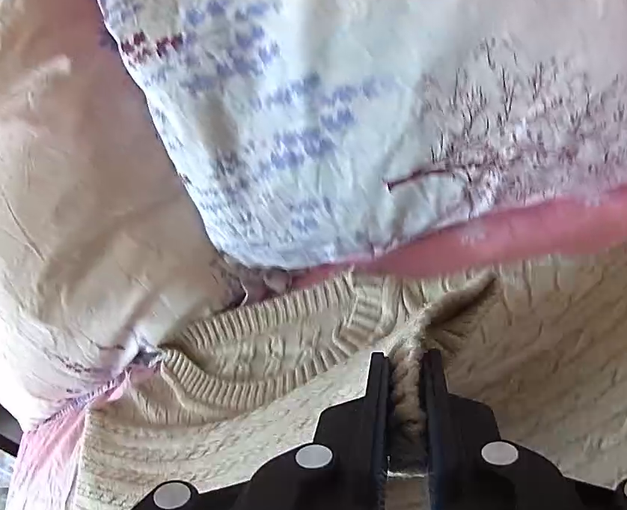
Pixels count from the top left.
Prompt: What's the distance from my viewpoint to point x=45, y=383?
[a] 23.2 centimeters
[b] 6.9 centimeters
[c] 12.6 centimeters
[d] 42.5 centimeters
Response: [d] 42.5 centimeters

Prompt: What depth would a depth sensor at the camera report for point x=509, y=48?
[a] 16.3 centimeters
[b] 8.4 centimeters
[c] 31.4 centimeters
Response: [a] 16.3 centimeters

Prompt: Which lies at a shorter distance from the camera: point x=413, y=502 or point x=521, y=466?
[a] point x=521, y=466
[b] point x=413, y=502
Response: [a] point x=521, y=466

